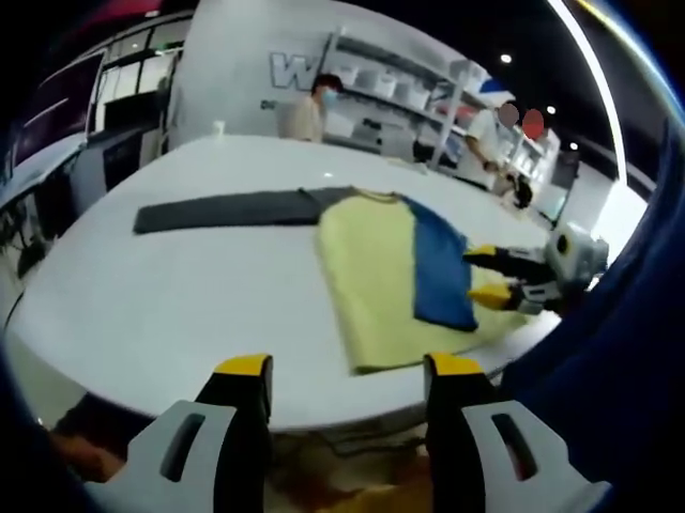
farther from lens, the white table located at (161, 311) or pixel (414, 325)	Pixel (414, 325)
pixel (354, 122) z-depth	8.3 ft
pixel (481, 135) compared to the yellow shirt located at (368, 271), nearer	The yellow shirt located at (368, 271)
closer to camera (pixel (477, 160) vs pixel (270, 130))	Pixel (477, 160)
pixel (508, 255) depth value	0.8 ft
